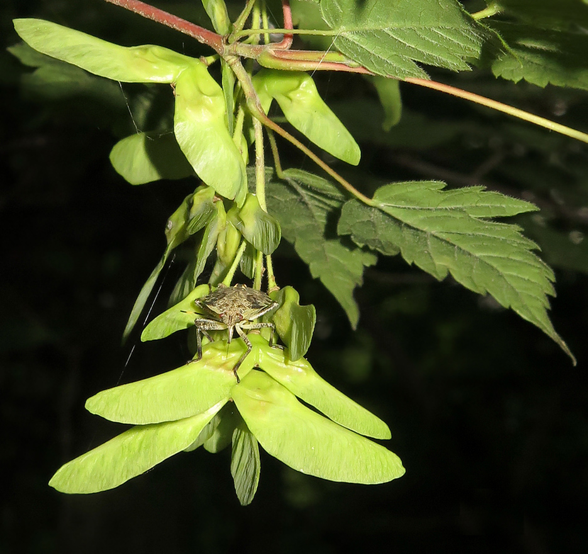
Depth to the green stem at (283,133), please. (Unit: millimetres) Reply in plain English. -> The range from the camera to the green stem at (283,133) is 118 mm.
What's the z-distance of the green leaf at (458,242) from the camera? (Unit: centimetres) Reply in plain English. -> The z-distance from the camera to the green leaf at (458,242) is 14.0 cm.
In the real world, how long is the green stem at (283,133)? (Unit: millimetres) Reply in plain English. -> The maximum extent of the green stem at (283,133) is roughly 24 mm.
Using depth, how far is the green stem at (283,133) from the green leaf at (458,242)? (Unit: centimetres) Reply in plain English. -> The 3D distance between the green stem at (283,133) and the green leaf at (458,242) comes to 3.5 cm.
